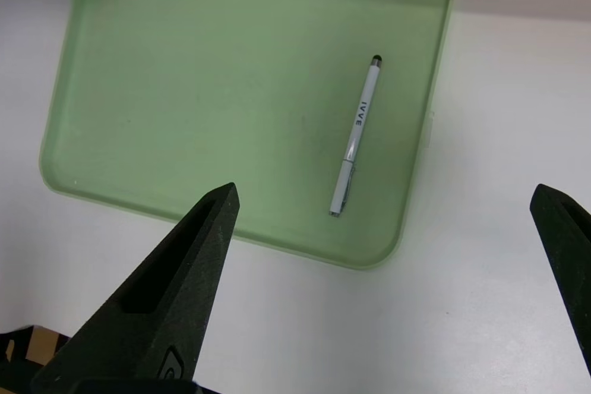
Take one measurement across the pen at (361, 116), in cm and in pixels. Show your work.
Actual size ≈ 13.9 cm
Endpoints: (334, 216), (378, 56)
Size in pixels = √((378 − 334)² + (216 − 56)²) = 166 px
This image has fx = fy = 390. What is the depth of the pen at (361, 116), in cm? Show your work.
Distance = focal length × actual size ÷ size in pixels = 390 × 13.9 ÷ 166 = 32.7 cm
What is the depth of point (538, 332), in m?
0.290
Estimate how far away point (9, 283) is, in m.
0.414
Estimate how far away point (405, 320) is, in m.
0.314
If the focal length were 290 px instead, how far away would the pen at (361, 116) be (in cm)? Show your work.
Distance = focal length × actual size ÷ size in pixels = 290 × 13.9 ÷ 166 = 24.3 cm
